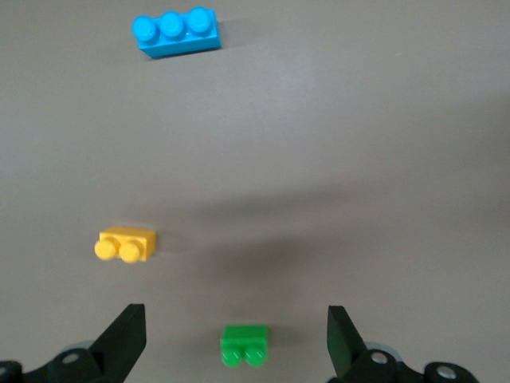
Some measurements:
What planar move lines the claw up with the block @ (172,33), no forward motion? Use cm. Use a full sentence.
To point right at the block @ (172,33), I need to shift 8.7 cm to the left and 22.9 cm up.
In 3D, how far are the fingertips from the green two-stud brick @ (243,342)? Use cm. Use a full sentence.
The green two-stud brick @ (243,342) sits 30.0 cm from the gripper's fingertips.
camera to the block @ (172,33) distance pls
Use cm. Use a full sentence.
Seen from the camera, the block @ (172,33) lies at a depth of 35.1 cm.
